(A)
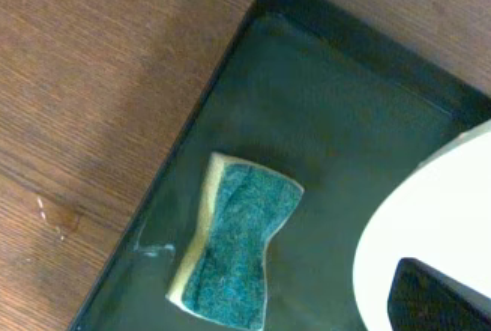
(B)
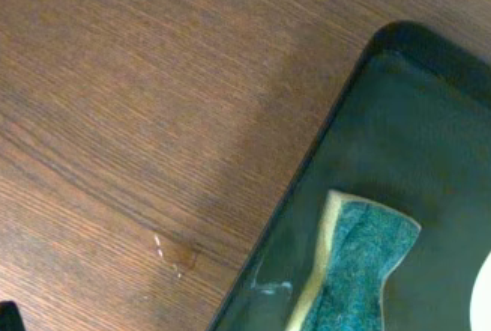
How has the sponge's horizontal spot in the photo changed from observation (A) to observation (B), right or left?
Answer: right
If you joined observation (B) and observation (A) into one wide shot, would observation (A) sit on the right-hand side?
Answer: yes
